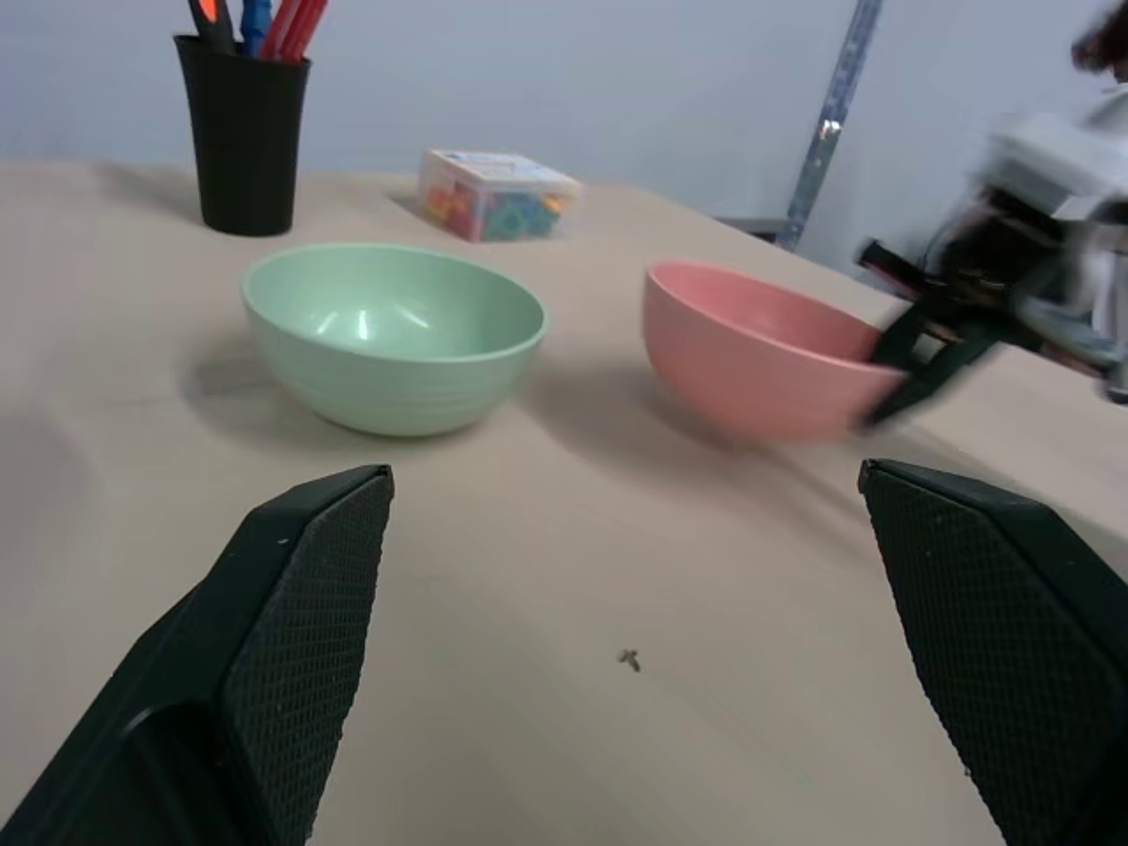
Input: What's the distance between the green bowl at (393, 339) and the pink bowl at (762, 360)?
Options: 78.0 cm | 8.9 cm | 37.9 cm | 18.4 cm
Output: 18.4 cm
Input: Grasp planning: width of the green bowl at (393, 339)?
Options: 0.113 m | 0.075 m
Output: 0.113 m
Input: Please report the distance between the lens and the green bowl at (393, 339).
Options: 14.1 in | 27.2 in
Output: 14.1 in
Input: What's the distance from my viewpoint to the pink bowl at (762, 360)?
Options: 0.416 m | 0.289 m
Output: 0.289 m
